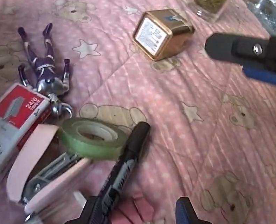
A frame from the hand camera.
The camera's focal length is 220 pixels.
Q1. How far away from the viewer does the quilt at (227, 159) sit?
A1. That's 20.8 cm.

Q2. does point (56, 69) exceed 8 cm in distance from the camera
A2. yes

Q3. Depth to point (69, 153), please.
A3. The camera is 13.2 cm from point (69, 153).

Q4. Depth of point (20, 102) from the viewer?
A4. Somewhere near 14.1 cm.

Q5. For this image, is the camera closer to point (8, 202) or not, when compared with point (95, 190)?
A5. yes

Q6. Please tell me the depth of point (108, 193) as seen from the camera.
A6. Depth: 13.3 cm.

Q7. How much distance separates the camera from point (225, 67)?
A7. I'd estimate 30.5 cm.

Q8. Quick check: how far is the quilt at (227, 159) from point (95, 190)?
A8. I get 13.9 cm.

